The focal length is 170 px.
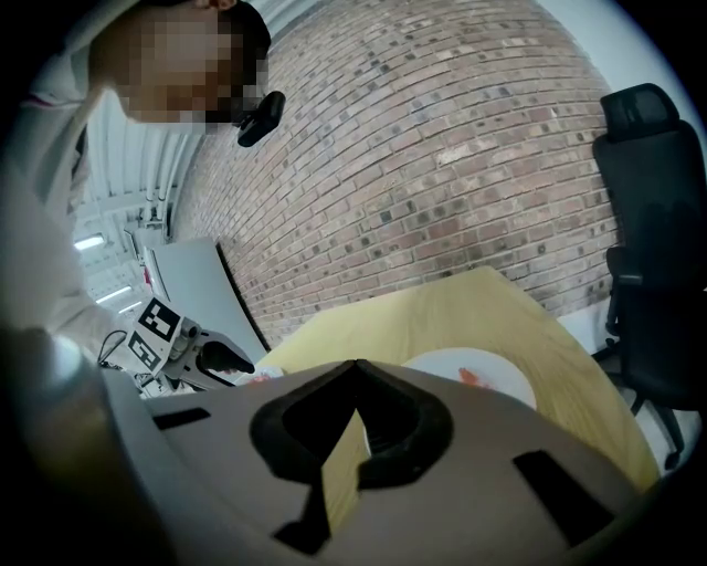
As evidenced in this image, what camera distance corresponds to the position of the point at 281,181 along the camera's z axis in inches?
29.81

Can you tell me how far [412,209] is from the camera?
0.57 metres

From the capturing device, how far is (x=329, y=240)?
2.494 feet

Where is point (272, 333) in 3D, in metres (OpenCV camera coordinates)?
(-0.698, 0.476, 1.256)

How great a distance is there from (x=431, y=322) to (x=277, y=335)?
4.227 ft

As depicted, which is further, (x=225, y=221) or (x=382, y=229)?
(x=225, y=221)

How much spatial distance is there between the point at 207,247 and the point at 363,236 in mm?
1319

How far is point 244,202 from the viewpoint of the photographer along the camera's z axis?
91.7 centimetres

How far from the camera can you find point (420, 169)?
513 millimetres

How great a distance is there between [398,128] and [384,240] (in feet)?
1.44

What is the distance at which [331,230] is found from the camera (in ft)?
2.42

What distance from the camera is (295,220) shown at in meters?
0.80

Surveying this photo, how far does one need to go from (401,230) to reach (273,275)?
83.0cm

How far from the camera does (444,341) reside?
8.33 inches

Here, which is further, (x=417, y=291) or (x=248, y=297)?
(x=248, y=297)

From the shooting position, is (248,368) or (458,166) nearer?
(248,368)

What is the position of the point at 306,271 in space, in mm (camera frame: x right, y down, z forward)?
(-269, -27, 877)
